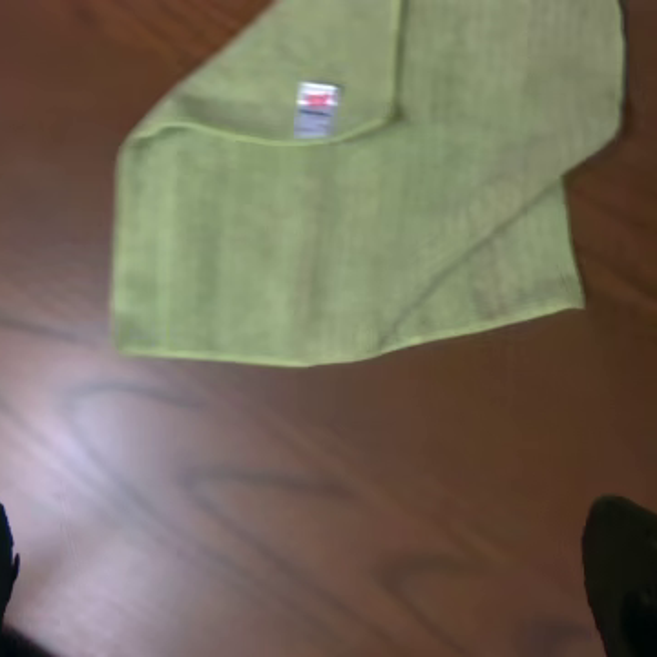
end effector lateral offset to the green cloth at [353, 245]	Right: 1.5 inches.
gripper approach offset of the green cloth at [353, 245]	11.1 inches.
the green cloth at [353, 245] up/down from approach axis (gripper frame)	Down: 1.4 inches.
